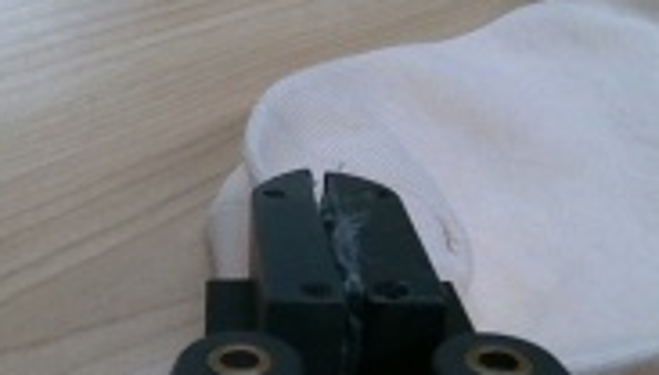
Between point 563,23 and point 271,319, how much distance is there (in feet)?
0.438

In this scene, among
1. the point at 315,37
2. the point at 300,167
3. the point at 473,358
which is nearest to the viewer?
the point at 473,358

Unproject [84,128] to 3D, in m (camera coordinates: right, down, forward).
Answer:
(-0.048, -0.012, 0.150)

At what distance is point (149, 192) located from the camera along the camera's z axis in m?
0.144

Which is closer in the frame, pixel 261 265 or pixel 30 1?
pixel 261 265

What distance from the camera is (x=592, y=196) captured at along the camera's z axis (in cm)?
15.6

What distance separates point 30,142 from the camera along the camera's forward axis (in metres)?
0.145

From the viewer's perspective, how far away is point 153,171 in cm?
14.8

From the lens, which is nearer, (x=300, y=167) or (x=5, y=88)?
(x=300, y=167)

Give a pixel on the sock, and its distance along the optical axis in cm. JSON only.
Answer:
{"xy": [646, 189], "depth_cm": 16.0}

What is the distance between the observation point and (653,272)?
142mm

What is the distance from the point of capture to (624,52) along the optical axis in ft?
0.608

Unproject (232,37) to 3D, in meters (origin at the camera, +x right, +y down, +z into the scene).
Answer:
(-0.022, -0.034, 0.177)

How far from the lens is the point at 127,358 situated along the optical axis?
12.2 cm

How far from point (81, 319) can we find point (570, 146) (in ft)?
0.339

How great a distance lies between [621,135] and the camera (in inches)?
6.73

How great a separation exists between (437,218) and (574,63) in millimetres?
68
